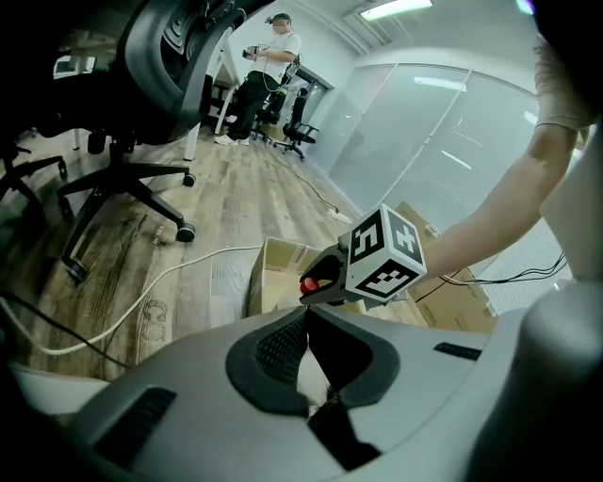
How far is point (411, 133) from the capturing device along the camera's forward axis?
115.0 cm

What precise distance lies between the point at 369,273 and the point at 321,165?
270.6 cm

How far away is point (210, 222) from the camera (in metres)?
0.524

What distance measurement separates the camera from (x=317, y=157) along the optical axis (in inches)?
101.17

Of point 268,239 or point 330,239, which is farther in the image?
point 330,239

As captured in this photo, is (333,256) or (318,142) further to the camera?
(318,142)

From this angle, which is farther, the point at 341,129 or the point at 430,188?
the point at 341,129

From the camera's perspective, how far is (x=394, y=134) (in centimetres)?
132.1

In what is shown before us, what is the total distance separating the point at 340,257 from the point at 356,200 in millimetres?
1766

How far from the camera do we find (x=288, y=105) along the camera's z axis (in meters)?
2.120

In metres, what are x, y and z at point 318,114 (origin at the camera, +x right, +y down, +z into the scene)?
(0.333, -2.783, 2.587)

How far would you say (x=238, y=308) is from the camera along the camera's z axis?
0.367m

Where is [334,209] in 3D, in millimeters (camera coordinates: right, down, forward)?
(292, -281, 1353)

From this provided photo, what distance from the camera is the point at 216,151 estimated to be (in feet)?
3.504

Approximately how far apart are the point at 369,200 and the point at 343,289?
1.701 metres

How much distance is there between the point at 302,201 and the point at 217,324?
999 mm

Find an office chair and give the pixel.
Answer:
(141,56)

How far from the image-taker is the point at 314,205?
46.60 inches
